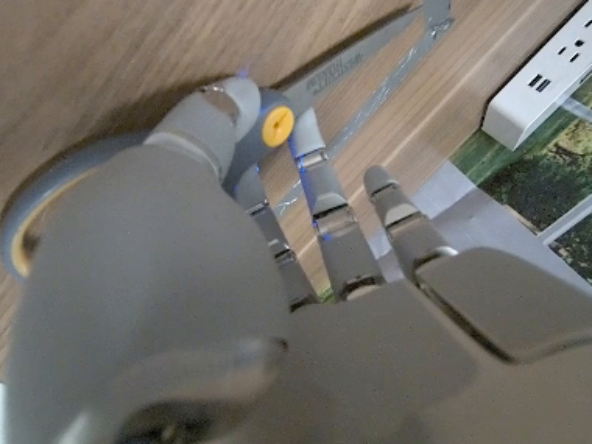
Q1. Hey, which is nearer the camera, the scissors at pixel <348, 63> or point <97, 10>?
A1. point <97, 10>

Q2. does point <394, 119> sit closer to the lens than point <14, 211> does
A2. nope

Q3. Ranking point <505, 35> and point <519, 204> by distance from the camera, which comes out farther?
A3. point <519, 204>

